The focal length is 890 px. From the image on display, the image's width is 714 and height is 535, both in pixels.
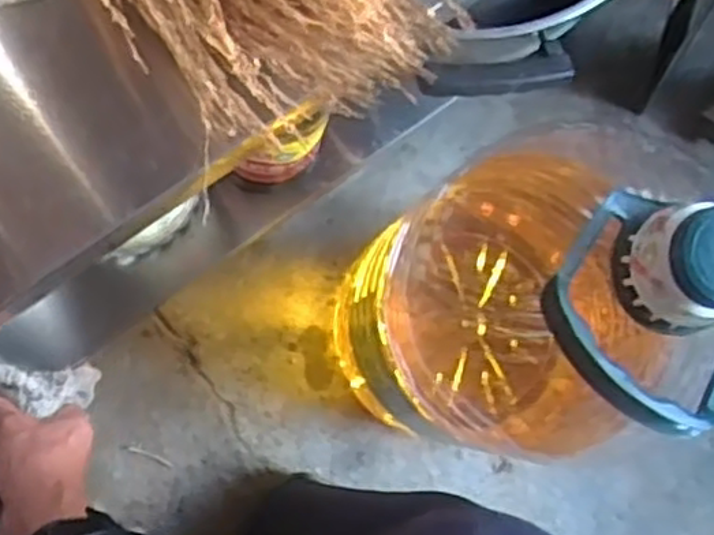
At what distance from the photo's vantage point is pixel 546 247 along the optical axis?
70.0 cm

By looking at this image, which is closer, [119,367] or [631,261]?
[631,261]

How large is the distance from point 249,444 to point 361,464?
98 mm

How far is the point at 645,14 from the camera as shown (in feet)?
2.812

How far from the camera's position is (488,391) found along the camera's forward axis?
70.1cm

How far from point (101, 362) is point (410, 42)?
1.744 ft

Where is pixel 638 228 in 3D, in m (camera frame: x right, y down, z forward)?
(0.121, -0.016, 0.394)

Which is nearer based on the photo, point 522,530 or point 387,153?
point 522,530

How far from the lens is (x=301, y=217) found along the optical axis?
0.780 meters

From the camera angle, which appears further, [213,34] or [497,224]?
[497,224]

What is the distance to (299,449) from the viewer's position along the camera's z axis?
763mm

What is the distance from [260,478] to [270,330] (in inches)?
4.97

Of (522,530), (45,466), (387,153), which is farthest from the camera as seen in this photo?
(387,153)

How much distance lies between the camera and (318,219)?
784 millimetres

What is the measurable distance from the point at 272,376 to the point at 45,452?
0.815 ft

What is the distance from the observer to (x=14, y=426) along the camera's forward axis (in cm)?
56.6

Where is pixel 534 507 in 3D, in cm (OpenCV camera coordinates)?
(15.6, 21.2, 79.1)

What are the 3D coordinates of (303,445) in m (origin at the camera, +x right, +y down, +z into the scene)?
(-0.046, 0.154, 0.764)

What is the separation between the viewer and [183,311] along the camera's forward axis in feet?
2.485

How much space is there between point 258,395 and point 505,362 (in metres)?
0.213

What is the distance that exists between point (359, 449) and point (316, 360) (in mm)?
85

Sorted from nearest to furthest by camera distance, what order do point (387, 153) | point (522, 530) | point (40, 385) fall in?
point (522, 530) < point (40, 385) < point (387, 153)

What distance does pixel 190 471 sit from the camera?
74.6 cm
